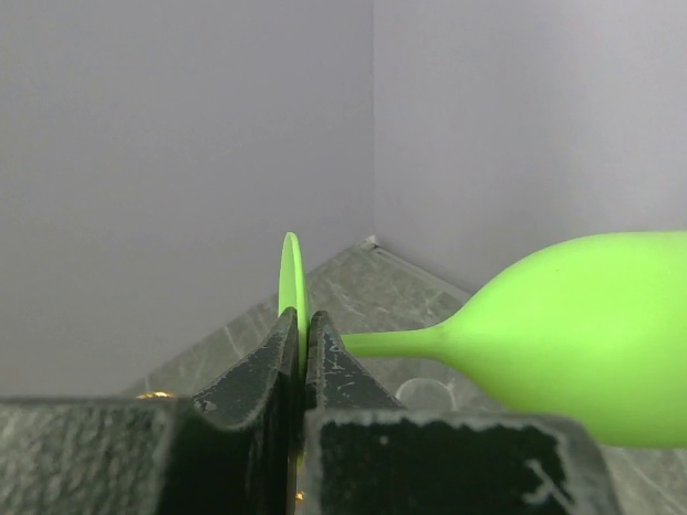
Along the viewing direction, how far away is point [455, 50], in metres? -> 0.703 m
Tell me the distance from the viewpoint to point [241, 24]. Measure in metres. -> 0.625 m
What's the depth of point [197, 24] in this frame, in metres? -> 0.582 m
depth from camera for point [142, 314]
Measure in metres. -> 0.693 m
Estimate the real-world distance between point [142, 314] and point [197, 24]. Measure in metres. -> 0.404 m
